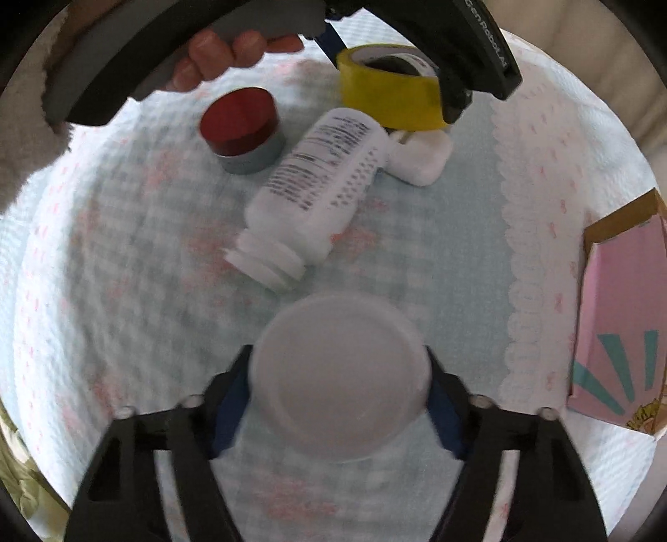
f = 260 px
The camera's distance to the spot at pixel <372, 388> comes out to 8.9 cm.
The spot at pixel <324, 69> is more remote from the camera than the spot at pixel <404, 397> by 8.8 cm.
Looking through the camera, the spot at pixel <403, 414> is about 8.6 cm away.
The range offset of the spot at pixel <498, 156> beyond the spot at pixel <390, 434> is 7.8 cm.
The spot at pixel <267, 97> has a depth from the camera of 12.7 cm.
The Euclidean distance from the spot at pixel <390, 434> to the spot at pixel <403, 414> measures 0.9 cm.
